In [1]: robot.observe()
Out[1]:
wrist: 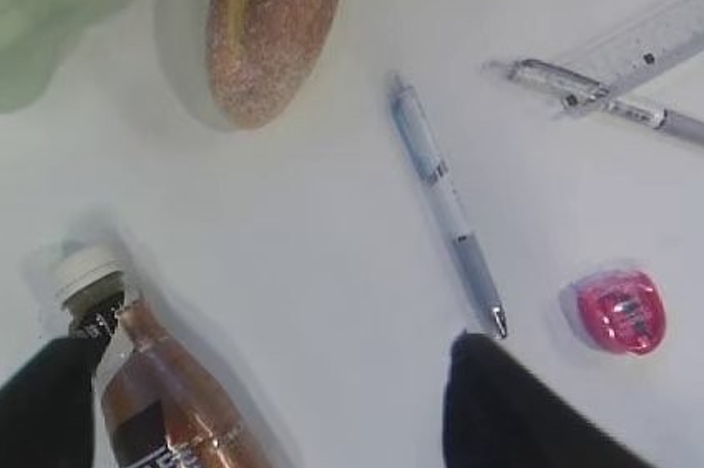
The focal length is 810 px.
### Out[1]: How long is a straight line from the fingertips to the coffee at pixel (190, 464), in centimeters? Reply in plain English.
24.8cm in a straight line.

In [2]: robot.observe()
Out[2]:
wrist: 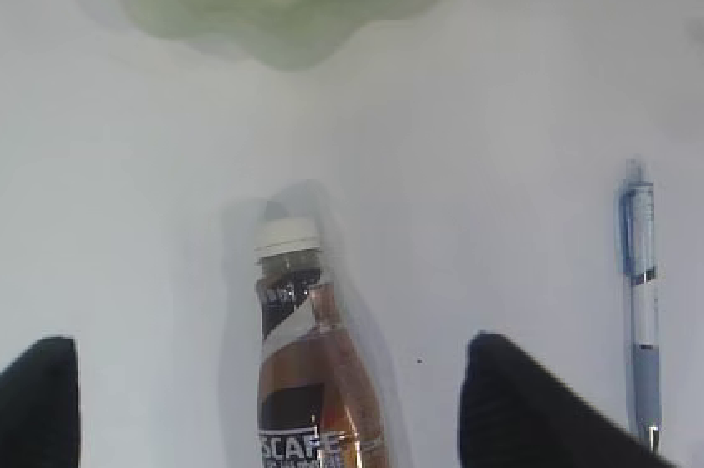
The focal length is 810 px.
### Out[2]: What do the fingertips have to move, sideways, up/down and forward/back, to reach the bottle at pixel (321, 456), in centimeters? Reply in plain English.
2.6cm to the right, 16.9cm down and 19.0cm forward to reach the bottle at pixel (321, 456).

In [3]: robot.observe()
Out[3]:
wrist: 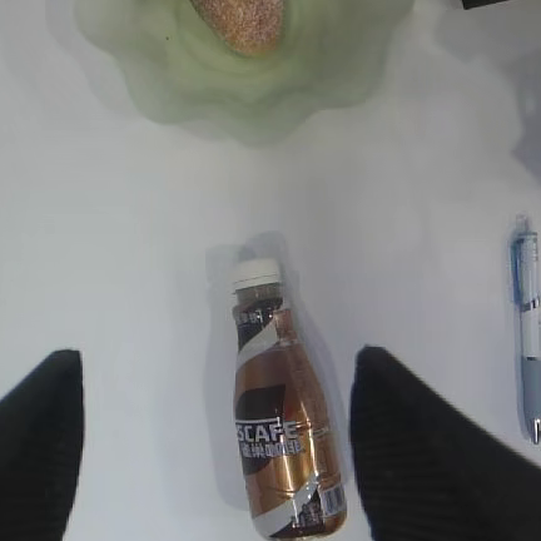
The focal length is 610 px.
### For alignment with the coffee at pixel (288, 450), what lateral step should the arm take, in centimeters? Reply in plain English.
Around 4.4cm to the right.

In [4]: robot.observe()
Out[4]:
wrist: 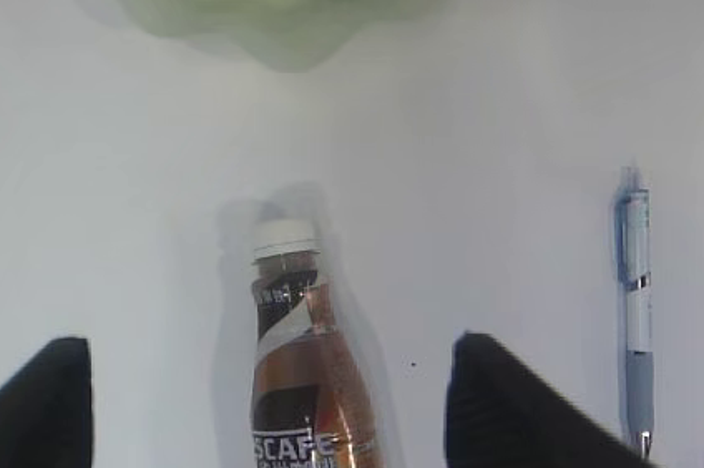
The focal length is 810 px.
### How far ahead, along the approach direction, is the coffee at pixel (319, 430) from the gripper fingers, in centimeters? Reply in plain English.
19.6cm.

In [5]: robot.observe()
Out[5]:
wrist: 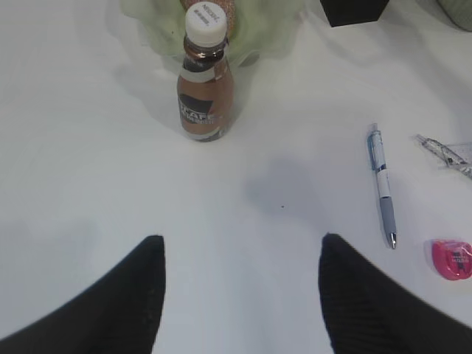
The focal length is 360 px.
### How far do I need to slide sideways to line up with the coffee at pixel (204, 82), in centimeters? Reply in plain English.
Best guess: 3.2cm to the left.

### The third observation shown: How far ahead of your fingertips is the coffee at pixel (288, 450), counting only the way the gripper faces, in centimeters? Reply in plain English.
About 18.6cm, forward only.

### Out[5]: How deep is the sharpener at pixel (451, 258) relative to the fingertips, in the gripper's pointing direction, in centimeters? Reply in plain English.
21.3cm along the approach axis.

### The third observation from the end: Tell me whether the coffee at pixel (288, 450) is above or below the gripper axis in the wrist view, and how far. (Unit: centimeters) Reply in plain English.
Move 17.3cm down.

